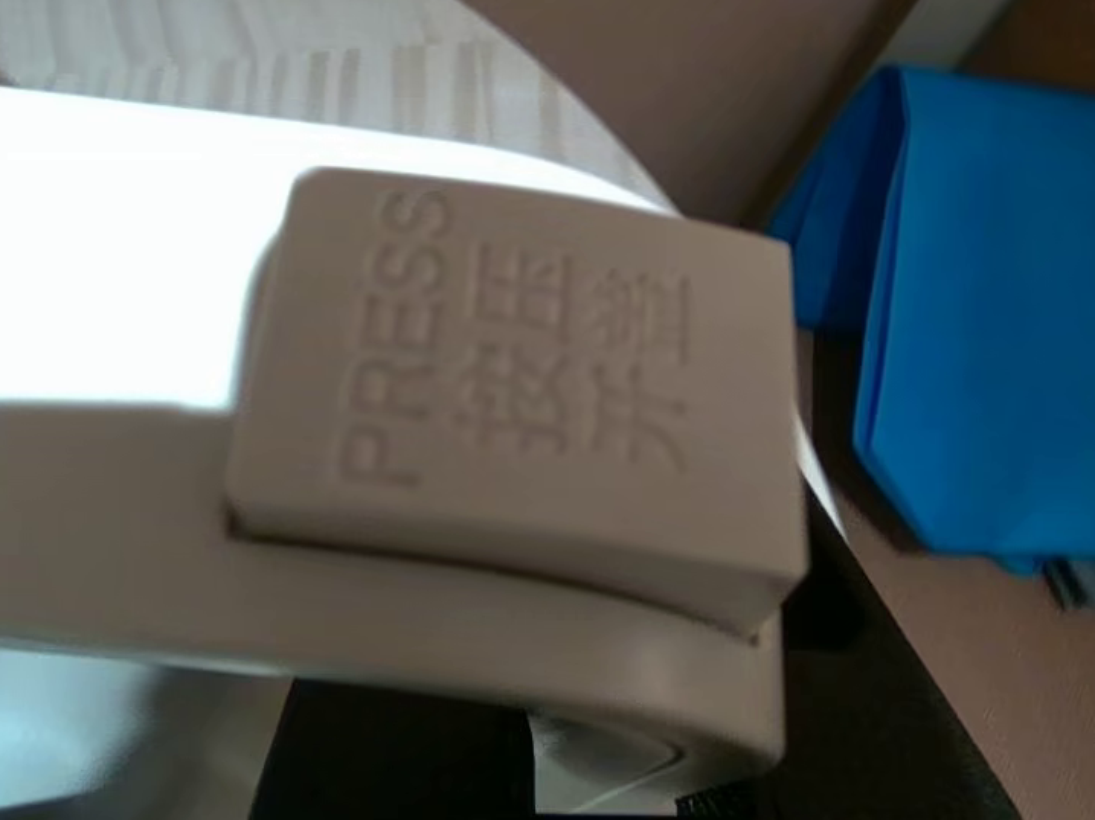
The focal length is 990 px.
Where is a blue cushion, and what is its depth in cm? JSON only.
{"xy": [1075, 250], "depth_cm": 49.7}
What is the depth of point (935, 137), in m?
0.475
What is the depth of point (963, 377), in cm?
49.0
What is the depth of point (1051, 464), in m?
0.507
